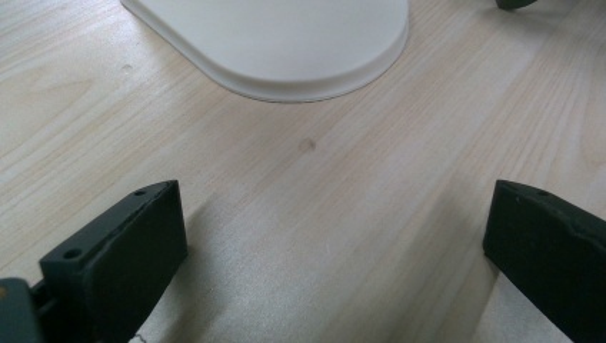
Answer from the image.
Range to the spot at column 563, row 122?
11.8 cm

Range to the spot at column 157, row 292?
7.3 cm

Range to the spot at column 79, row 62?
14.4 cm

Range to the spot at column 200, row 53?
12.8 cm

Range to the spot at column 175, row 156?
11.9 cm

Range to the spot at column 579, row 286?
6.1 cm

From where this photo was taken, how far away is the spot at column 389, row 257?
9.7 cm

